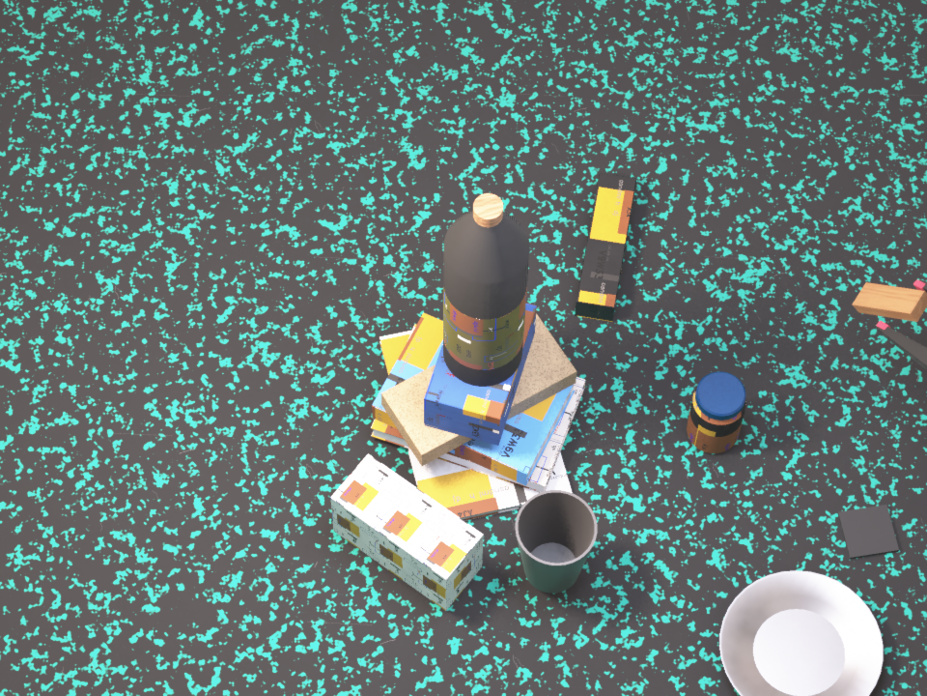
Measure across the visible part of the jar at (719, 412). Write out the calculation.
Physical span ≈ 5.9 cm
Opposite edges: (691, 406), (742, 418)
Apparent span = √((742 − 691)² + (418 − 406)²) = 52 px
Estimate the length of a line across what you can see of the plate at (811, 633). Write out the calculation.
Physical span ≈ 17.7 cm
Opposite edges: (720, 633), (880, 633)
Apparent span = 880 − 720 = 160 px
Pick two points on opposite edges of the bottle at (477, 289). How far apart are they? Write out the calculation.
Physical span ≈ 8.6 cm
Opposite edges: (443, 288), (526, 291)
Apparent span = √((526 − 443)² + (291 − 288)²) = 83 px
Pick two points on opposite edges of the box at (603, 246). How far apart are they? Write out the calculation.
Physical span ≈ 4.6 cm
Opposite edges: (586, 243), (624, 250)
Apparent span = √((624 − 586)² + (250 − 243)²) = 39 px
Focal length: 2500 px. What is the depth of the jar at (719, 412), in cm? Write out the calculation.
Depth = focal length × physical span ÷ apparent span = 2500 × 5.9 ÷ 52 = 283.7 cm
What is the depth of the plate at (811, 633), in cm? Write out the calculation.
Depth = focal length × physical span ÷ apparent span = 2500 × 17.7 ÷ 160 = 276.6 cm
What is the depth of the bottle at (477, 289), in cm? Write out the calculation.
Depth = focal length × physical span ÷ apparent span = 2500 × 8.6 ÷ 83 = 259.0 cm
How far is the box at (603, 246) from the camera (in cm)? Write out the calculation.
Depth = focal length × physical span ÷ apparent span = 2500 × 4.6 ÷ 39 = 294.9 cm
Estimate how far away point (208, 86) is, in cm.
311.7
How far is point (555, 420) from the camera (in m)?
2.854
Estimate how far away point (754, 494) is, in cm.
286.6
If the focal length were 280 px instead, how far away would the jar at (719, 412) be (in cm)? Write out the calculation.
Depth = focal length × physical span ÷ apparent span = 280 × 5.9 ÷ 52 = 31.8 cm
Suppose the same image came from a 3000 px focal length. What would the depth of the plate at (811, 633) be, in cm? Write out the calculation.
Depth = focal length × physical span ÷ apparent span = 3000 × 17.7 ÷ 160 = 331.9 cm
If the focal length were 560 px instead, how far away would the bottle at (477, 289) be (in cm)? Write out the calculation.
Depth = focal length × physical span ÷ apparent span = 560 × 8.6 ÷ 83 = 58.0 cm
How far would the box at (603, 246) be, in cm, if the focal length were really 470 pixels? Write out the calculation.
Depth = focal length × physical span ÷ apparent span = 470 × 4.6 ÷ 39 = 55.4 cm
